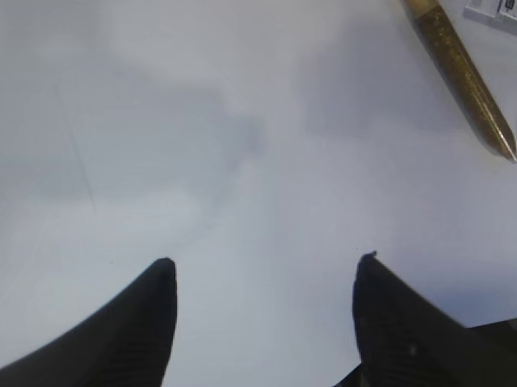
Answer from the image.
Question: Would the hand remain short of the gold tube seen at [451, 56] following a 5 cm forward move along its axis? (yes/no)
Answer: Yes

Question: For alignment with the gold tube seen at [451, 56], would you move the gripper left or right?
Answer: Right

Question: In the tool frame, what's the up-or-down component of the offset to the gold tube seen at [451, 56] from the tool axis? Round it.
Answer: Up: 6 cm

